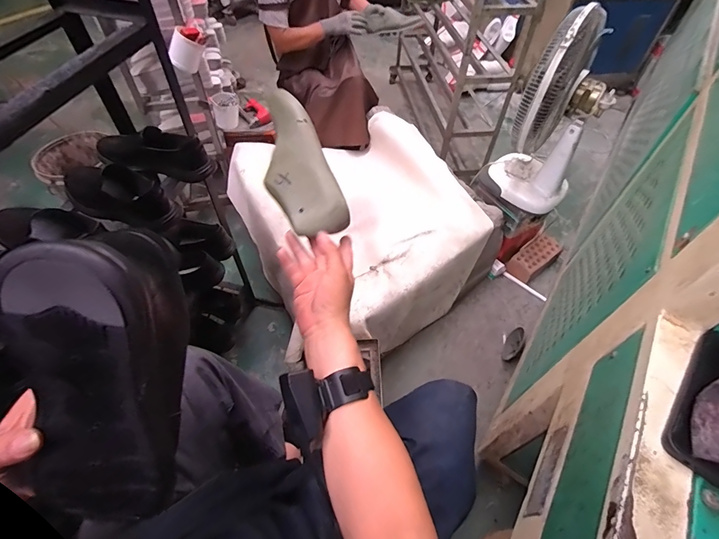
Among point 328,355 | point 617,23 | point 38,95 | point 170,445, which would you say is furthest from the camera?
point 617,23

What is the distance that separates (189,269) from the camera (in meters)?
0.996

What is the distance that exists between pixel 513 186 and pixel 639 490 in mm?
1178

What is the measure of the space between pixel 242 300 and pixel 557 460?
3.769ft

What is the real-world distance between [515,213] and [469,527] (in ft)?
3.388

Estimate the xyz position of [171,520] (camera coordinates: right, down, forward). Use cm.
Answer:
(-22.8, 30.5, 44.8)

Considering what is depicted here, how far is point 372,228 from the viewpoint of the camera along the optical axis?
1.314 meters

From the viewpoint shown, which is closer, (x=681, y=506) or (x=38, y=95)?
(x=681, y=506)

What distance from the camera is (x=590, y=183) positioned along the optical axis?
71.63 inches

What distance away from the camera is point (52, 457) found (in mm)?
275

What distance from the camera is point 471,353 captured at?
1.436 m

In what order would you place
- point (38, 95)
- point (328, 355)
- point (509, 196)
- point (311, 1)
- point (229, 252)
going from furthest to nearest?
1. point (311, 1)
2. point (509, 196)
3. point (229, 252)
4. point (38, 95)
5. point (328, 355)

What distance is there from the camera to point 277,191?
525 mm

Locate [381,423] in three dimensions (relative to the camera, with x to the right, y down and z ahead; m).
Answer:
(0.024, 0.162, 0.387)

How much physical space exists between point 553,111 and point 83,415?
1304mm

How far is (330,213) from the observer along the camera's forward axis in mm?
509

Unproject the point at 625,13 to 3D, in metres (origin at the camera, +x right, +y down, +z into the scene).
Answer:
(1.452, -1.398, 2.006)

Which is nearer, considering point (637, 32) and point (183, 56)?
point (183, 56)

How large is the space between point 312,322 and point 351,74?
1.502 meters

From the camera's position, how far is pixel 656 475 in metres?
0.333

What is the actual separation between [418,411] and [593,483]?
0.214 meters

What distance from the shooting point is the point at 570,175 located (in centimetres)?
195.5

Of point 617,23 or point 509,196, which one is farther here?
point 617,23
